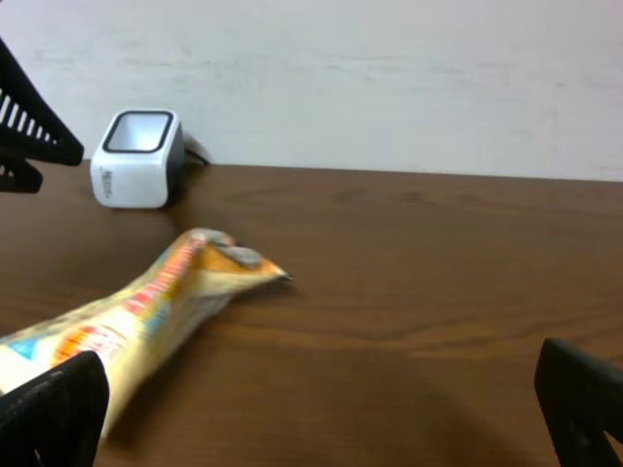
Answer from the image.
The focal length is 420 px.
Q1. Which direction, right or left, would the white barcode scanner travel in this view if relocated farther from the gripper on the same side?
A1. left

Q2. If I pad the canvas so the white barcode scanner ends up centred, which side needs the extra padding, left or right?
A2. left

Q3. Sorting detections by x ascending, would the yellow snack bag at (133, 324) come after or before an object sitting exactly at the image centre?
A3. before

